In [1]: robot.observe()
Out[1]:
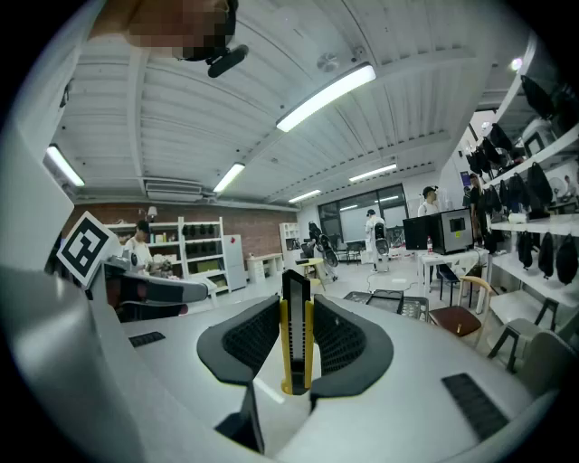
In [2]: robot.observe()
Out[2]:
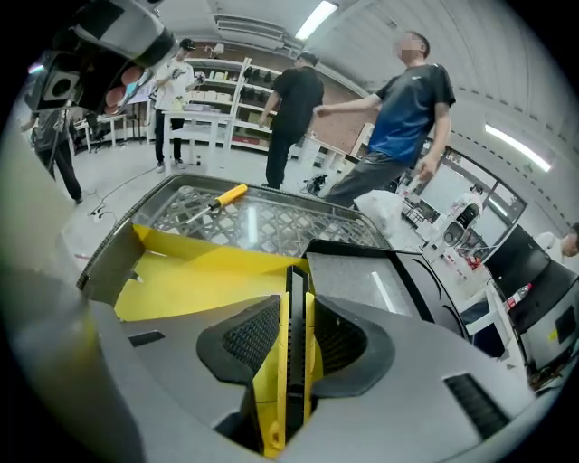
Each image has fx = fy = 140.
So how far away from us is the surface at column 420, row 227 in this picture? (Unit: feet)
Seen from the camera, the surface at column 420, row 227 lies at a depth of 9 feet.
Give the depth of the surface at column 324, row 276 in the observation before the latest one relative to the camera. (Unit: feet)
From where the picture was taken, the surface at column 324, row 276 in the observation before the latest one is about 11 feet away.
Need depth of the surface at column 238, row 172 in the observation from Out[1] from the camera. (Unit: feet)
The camera depth at the surface at column 238, row 172 in the observation from Out[1] is 8 feet.
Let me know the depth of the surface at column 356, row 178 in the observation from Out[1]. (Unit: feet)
The surface at column 356, row 178 in the observation from Out[1] lies at roughly 10 feet from the camera.
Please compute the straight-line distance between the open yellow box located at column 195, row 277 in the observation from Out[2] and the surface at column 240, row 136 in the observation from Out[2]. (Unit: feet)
A straight line from the open yellow box located at column 195, row 277 in the observation from Out[2] to the surface at column 240, row 136 in the observation from Out[2] would be 12 feet long.
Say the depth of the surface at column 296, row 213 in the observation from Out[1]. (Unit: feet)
The surface at column 296, row 213 in the observation from Out[1] sits 21 feet from the camera.
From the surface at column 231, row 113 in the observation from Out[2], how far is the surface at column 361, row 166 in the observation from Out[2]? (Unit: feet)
The distance of the surface at column 231, row 113 in the observation from Out[2] from the surface at column 361, row 166 in the observation from Out[2] is about 10 feet.
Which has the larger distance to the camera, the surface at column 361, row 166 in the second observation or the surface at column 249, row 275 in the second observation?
Of the surface at column 361, row 166 in the second observation and the surface at column 249, row 275 in the second observation, the one farther from the camera is the surface at column 361, row 166 in the second observation.
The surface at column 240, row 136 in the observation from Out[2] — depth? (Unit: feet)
In camera coordinates, the surface at column 240, row 136 in the observation from Out[2] has a depth of 9 feet.
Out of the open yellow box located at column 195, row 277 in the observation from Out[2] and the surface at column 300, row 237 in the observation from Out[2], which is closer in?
Depth-wise, of the open yellow box located at column 195, row 277 in the observation from Out[2] and the surface at column 300, row 237 in the observation from Out[2], the nearer is the open yellow box located at column 195, row 277 in the observation from Out[2].
